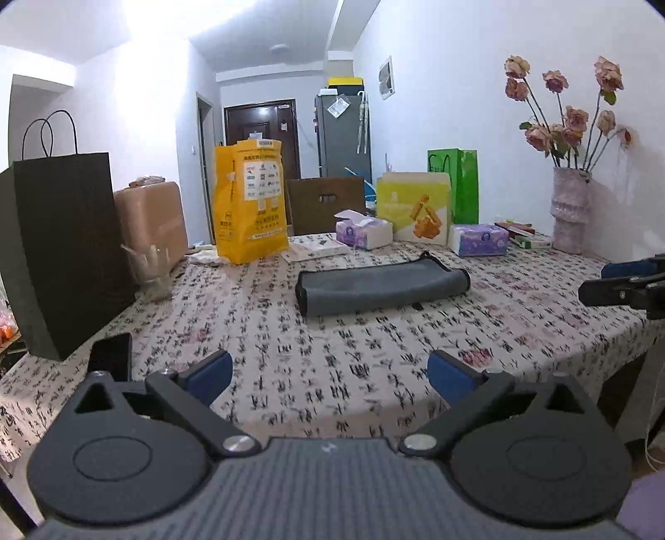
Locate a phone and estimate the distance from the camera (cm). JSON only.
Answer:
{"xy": [109, 357], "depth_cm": 35.5}

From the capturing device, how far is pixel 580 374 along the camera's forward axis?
1.033 ft

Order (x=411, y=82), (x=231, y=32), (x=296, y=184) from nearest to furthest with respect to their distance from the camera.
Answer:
1. (x=296, y=184)
2. (x=411, y=82)
3. (x=231, y=32)

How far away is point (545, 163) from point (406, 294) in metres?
0.854

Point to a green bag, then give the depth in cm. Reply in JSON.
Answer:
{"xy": [458, 183], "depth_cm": 81.2}

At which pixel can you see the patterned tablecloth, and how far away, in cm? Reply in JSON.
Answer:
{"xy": [332, 357], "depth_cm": 37.5}

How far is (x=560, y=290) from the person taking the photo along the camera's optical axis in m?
0.483

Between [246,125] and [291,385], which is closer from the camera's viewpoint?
[291,385]

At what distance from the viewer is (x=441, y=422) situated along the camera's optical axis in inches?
2.59

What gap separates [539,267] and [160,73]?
340.7 cm

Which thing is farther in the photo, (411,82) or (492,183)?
(411,82)

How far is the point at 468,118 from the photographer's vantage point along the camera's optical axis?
4.244ft

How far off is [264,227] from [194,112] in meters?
3.282

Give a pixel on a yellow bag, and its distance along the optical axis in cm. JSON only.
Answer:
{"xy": [249, 202], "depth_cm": 72.7}

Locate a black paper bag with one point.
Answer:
(61, 252)

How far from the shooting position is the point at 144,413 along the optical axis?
0.080 metres

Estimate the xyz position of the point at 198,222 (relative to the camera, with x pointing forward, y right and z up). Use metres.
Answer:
(3.314, -1.515, 0.617)

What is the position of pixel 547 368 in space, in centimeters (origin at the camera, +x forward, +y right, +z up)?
(30.4, 26.9, -11.4)

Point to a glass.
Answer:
[152,270]

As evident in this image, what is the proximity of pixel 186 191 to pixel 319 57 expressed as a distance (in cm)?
292.0

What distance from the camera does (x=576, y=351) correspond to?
0.310m

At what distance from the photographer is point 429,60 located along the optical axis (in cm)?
150.5

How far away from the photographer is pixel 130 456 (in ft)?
0.151
